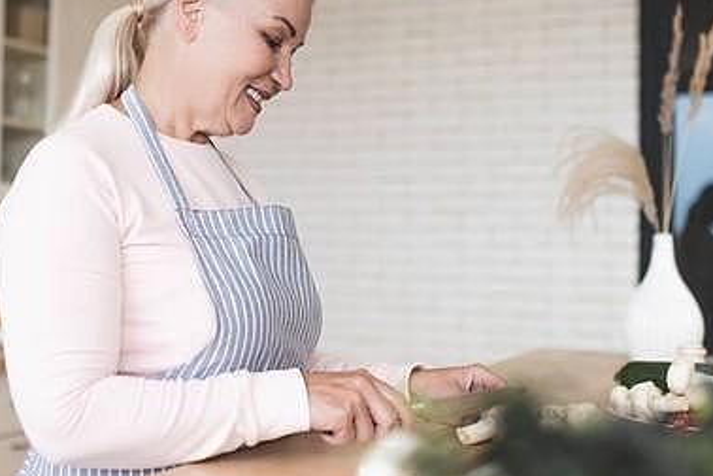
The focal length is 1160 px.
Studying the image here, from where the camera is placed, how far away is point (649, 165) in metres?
4.76

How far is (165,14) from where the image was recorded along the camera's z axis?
185cm

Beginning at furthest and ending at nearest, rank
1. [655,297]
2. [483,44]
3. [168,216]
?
[483,44] → [655,297] → [168,216]

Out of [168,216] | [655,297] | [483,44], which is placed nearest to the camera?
[168,216]

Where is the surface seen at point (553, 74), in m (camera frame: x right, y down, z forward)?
(0.81, -0.68, 4.87)

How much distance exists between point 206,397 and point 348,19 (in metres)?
3.89

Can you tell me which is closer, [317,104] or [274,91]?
[274,91]

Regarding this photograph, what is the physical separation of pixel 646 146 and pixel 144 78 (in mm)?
3254

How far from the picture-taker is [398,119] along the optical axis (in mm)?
5119

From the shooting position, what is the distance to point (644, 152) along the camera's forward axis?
476 centimetres

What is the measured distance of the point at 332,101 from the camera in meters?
5.26

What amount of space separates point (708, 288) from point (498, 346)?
86 cm

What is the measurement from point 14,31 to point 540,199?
222 centimetres

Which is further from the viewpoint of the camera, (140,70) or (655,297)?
(655,297)

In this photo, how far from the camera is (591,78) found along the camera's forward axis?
4.82 m

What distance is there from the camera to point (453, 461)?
27.9 inches

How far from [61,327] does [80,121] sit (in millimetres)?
401

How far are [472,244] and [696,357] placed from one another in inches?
110

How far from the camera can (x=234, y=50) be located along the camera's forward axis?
1829mm

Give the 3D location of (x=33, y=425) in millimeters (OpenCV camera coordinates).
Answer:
(-420, 244, 1489)

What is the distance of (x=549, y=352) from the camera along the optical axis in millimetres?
3350

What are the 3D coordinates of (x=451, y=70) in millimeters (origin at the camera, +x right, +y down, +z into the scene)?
(408, -719, 5029)

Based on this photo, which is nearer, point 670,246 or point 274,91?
point 274,91
